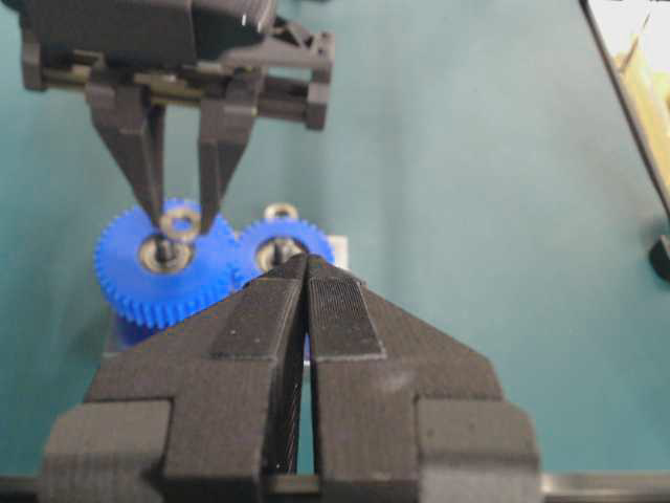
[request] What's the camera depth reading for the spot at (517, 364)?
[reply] Around 0.444 m
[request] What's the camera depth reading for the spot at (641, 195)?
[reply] Around 0.554 m
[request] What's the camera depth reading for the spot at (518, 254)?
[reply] Around 0.504 m
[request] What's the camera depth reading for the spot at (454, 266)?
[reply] Around 0.492 m
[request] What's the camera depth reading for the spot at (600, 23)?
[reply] Around 0.711 m
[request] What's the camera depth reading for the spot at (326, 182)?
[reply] Around 0.534 m
